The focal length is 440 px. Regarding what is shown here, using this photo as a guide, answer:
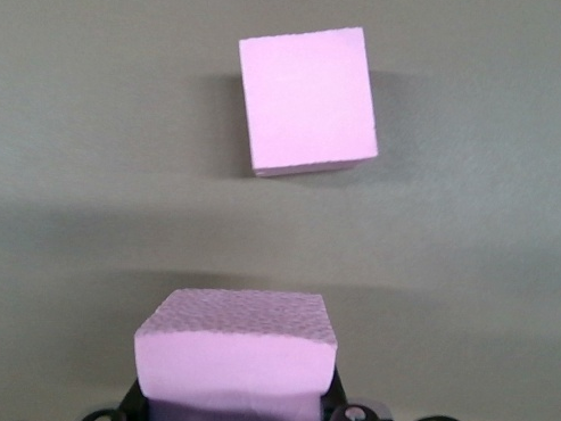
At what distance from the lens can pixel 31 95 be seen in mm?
265

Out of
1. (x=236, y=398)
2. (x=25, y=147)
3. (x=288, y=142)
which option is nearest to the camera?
(x=236, y=398)

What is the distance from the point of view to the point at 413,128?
269 mm

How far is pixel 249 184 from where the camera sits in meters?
0.268

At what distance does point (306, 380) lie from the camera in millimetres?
121

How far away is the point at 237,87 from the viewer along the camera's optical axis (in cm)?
26.7

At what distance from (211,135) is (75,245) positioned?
0.107m

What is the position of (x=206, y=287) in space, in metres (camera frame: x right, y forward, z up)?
(-0.045, 0.269, -0.047)

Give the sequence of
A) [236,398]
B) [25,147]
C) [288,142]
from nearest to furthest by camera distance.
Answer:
[236,398] < [288,142] < [25,147]

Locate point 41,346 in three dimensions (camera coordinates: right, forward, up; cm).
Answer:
(-14.9, 26.8, -8.5)

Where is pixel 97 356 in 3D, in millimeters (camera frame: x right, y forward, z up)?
(-114, 269, -91)

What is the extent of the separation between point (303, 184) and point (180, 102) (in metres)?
0.090

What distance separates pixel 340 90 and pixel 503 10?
13.5cm

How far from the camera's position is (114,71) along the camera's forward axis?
0.266 m

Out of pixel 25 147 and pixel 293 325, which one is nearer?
pixel 293 325

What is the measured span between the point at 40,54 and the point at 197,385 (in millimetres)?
239

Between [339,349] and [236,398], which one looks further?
[339,349]

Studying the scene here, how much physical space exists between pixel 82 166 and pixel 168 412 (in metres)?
0.189

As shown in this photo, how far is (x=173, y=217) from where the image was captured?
268 mm

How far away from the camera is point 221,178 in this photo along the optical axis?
268 millimetres

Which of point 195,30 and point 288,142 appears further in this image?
point 195,30

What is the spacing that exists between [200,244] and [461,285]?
16.1 centimetres

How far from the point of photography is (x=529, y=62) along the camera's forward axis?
26.8 cm
